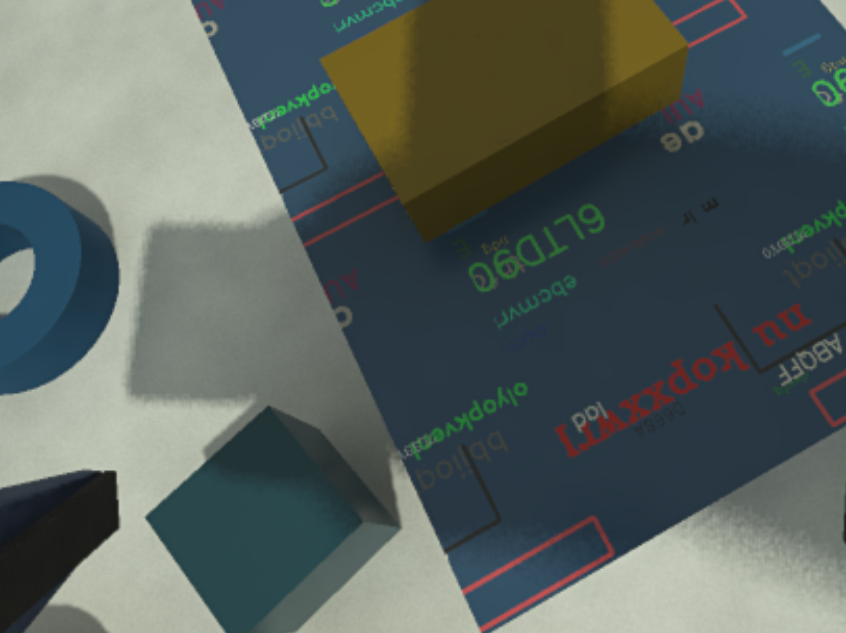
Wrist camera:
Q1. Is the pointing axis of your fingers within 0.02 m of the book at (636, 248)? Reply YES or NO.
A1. NO

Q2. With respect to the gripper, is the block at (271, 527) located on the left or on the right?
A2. From what I can see, left.

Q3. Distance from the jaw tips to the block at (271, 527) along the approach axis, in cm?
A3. The block at (271, 527): 5.3 cm.

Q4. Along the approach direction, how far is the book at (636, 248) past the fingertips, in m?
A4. The book at (636, 248): 0.080 m.

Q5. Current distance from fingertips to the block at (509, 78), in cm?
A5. It's 10.2 cm.

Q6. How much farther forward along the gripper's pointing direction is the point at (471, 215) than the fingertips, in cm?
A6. 8.6 cm.

